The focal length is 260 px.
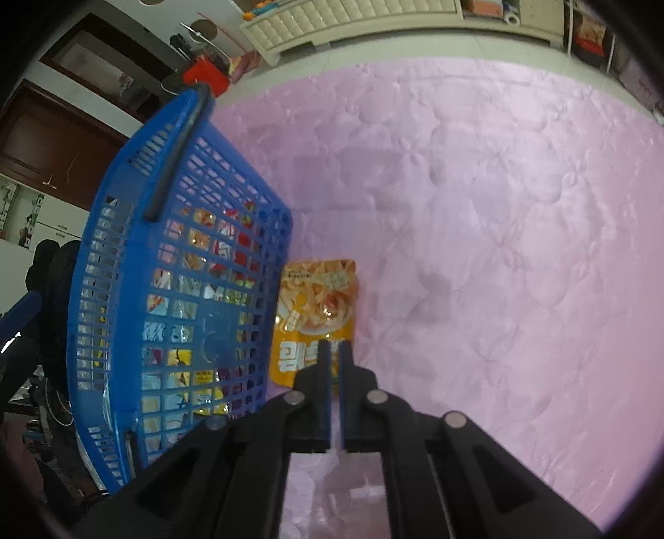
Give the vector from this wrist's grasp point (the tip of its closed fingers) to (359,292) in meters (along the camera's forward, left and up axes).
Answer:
(0.010, -0.013, 0.030)

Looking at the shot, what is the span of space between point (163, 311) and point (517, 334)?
0.164 metres

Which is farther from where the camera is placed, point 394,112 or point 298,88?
point 298,88

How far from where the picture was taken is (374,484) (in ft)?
0.358

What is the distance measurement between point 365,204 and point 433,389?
0.113 meters

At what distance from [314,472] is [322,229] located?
0.507 ft

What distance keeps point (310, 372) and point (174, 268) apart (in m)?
0.069

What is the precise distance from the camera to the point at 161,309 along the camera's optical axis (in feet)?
0.290

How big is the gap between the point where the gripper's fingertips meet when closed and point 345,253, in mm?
56

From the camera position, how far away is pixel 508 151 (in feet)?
0.388

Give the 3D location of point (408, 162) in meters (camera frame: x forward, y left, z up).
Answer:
(0.145, -0.048, 0.076)

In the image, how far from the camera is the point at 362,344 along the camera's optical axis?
0.433 ft

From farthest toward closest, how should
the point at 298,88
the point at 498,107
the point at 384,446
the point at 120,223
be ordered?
the point at 298,88
the point at 120,223
the point at 498,107
the point at 384,446

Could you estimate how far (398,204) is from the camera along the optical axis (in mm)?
142

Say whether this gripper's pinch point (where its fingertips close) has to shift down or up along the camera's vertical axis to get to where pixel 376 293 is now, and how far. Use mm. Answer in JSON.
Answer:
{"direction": "up", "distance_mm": 30}

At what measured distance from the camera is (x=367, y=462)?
115mm

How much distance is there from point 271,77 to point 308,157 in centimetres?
143.1

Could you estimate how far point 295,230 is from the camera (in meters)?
0.166

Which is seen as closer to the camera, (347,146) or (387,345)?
(387,345)

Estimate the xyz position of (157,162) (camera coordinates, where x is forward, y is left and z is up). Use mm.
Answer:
(71, 66, 45)

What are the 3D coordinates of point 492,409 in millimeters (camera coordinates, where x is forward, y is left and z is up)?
(97, -80, -64)

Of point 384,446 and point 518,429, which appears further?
point 518,429

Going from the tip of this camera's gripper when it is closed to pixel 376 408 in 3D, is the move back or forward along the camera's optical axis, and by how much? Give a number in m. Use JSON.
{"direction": "back", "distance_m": 0.059}

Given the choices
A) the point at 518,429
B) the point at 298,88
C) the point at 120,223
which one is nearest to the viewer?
the point at 518,429

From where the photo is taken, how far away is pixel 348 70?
0.193 m

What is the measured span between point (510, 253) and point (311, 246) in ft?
0.388

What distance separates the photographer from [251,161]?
207 millimetres
